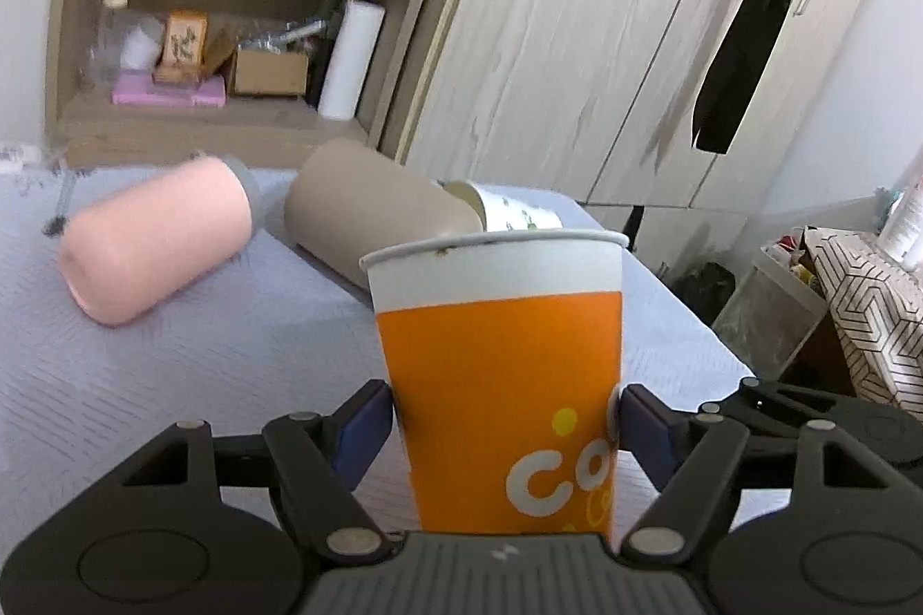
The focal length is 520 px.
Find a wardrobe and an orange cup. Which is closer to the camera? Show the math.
Wardrobe: at (582, 40), depth ≈ 71.4 cm
Orange cup: at (501, 329), depth ≈ 11.5 cm
Compare the depths: 11.5 < 71.4
Closer: orange cup
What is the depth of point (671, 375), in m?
0.360
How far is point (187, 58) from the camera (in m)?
0.643
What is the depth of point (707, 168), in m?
1.122
